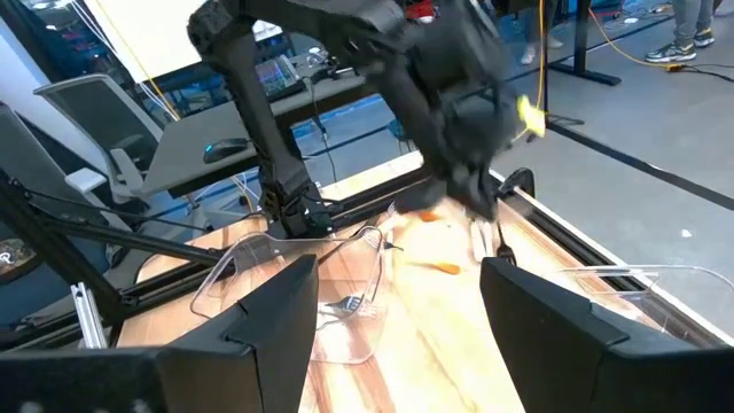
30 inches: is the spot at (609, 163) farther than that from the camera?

Yes.

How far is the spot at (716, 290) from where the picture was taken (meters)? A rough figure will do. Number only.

1.32

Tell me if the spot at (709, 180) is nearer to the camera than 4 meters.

Yes.

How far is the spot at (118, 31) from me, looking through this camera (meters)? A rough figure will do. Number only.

2.56

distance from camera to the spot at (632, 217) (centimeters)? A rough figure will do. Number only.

173

